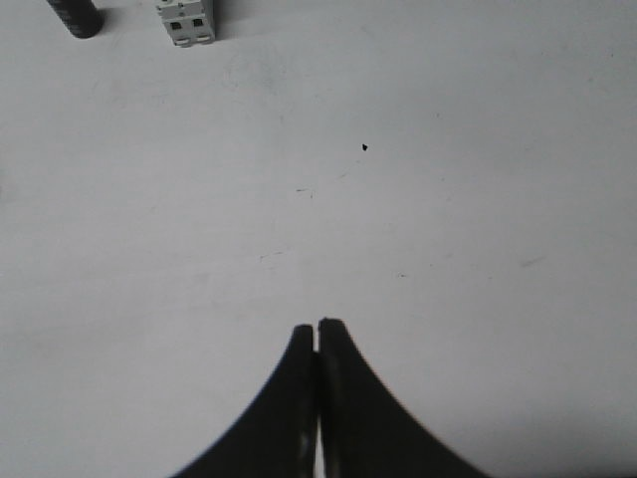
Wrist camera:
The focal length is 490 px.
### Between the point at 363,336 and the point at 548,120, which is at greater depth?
the point at 548,120

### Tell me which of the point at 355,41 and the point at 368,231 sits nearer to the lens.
the point at 368,231

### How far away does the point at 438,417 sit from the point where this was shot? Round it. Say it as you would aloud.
twenty-nine centimetres

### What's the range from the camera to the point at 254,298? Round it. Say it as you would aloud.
thirty-three centimetres

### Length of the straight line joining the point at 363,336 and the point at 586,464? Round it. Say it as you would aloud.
fourteen centimetres

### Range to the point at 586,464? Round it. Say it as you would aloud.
twenty-seven centimetres

